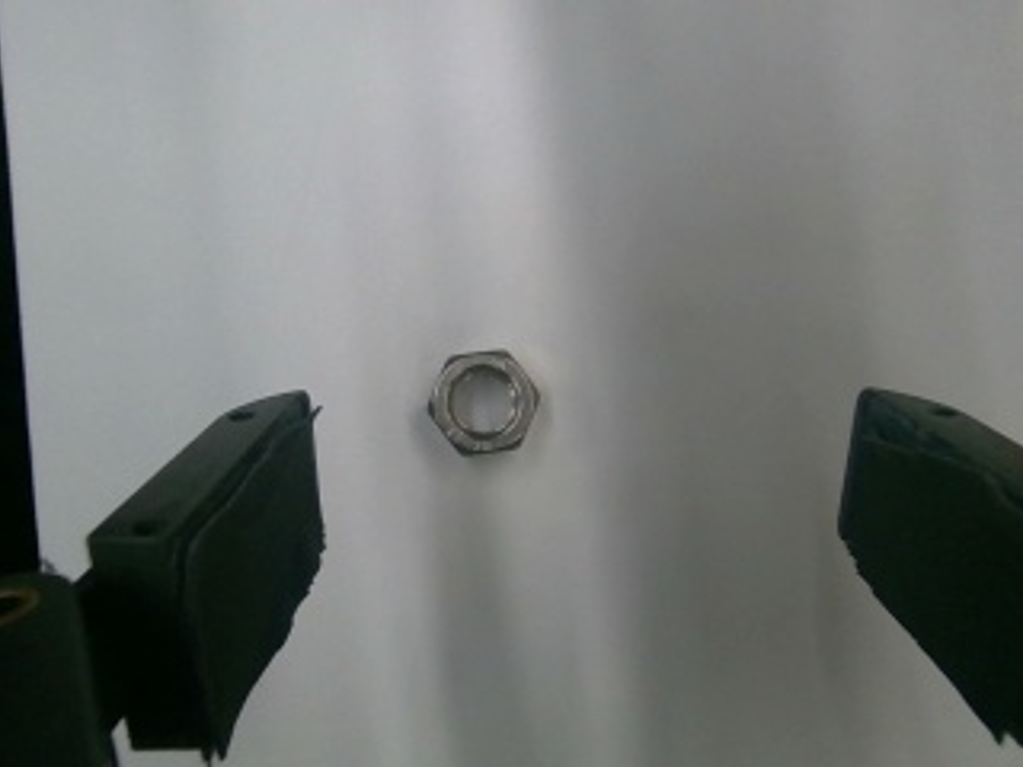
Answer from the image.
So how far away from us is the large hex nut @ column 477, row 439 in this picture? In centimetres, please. 15 cm
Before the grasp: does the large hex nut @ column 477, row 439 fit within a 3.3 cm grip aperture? Yes
